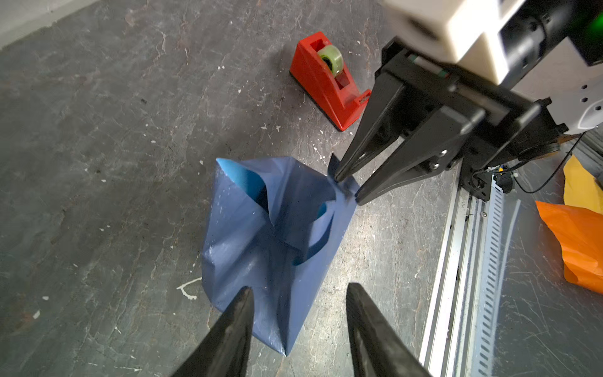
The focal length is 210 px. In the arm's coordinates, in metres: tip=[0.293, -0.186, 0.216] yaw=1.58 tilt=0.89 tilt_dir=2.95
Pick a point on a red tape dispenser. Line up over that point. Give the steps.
Red tape dispenser: at (319, 69)
Going straight down, the gripper lands at: (262, 282)
Error right in the picture: about 0.068 m
Error up in the picture: about 0.305 m
Picture right, in the arm's axes = (cos(yaw), sin(yaw)) = (cos(1.58), sin(1.58)) = (-0.009, 1.000)
Picture up, in the arm's axes = (-sin(yaw), cos(yaw)) = (-1.000, -0.009)
Move = error right * picture right + error up * picture up = 0.068 * (-0.009, 1.000) + 0.305 * (-1.000, -0.009) = (-0.306, 0.065) m
Goal = tip + move = (0.293, -0.186) + (-0.306, 0.065) = (-0.013, -0.121) m
Length of the move = sqrt((-0.306)^2 + 0.065^2) = 0.313 m
Already lined up (within 0.02 m)? 0.313 >= 0.02, so no
